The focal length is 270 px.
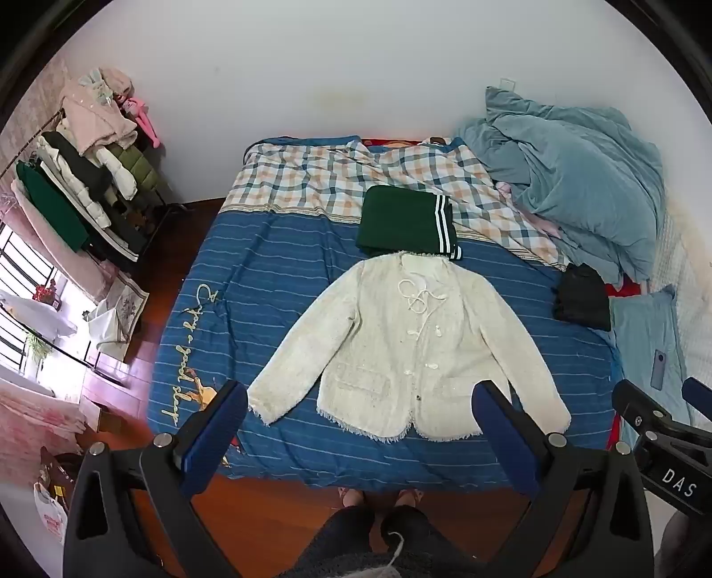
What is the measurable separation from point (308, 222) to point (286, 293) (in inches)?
12.43

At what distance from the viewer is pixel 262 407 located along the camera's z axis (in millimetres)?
639

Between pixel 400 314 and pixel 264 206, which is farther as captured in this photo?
pixel 264 206

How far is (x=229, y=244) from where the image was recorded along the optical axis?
952 millimetres

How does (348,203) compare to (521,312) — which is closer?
(521,312)

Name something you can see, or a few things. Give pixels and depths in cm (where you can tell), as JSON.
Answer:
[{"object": "blue striped bedspread", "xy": [267, 285], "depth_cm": 86.8}, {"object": "cream tweed jacket", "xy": [400, 356], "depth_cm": 71.3}, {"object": "clothes rack", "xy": [84, 178]}, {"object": "folded black garment", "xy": [580, 296], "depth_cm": 72.2}]

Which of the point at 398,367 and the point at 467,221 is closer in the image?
the point at 398,367

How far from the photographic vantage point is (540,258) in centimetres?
85.0

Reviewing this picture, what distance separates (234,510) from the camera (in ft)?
2.85

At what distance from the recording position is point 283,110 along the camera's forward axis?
1.11m

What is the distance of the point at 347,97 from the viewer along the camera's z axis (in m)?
1.04

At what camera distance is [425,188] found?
39.70 inches

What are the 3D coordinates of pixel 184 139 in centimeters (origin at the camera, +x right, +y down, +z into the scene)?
(-106.3, -99.1, 121.8)

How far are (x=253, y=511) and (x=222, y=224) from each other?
1246 millimetres

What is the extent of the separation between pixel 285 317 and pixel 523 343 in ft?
2.36

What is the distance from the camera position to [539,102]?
84.3 centimetres

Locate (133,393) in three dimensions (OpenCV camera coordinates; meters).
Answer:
(-1.333, 0.548, 1.154)

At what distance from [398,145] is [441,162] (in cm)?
30.0
